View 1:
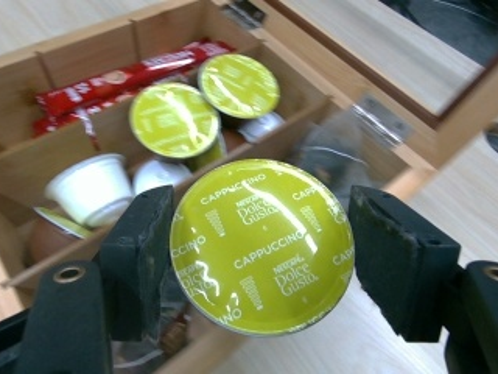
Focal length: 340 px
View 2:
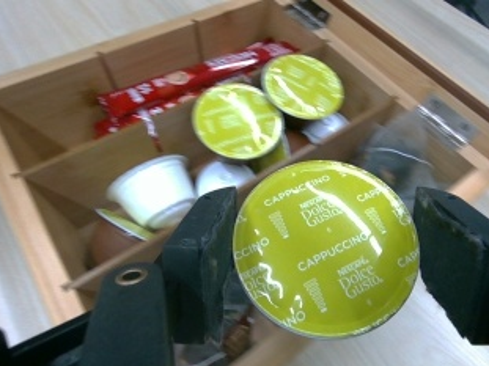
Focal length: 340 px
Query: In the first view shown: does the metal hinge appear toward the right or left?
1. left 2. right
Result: 2.
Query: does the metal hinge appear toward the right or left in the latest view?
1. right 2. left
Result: 1.
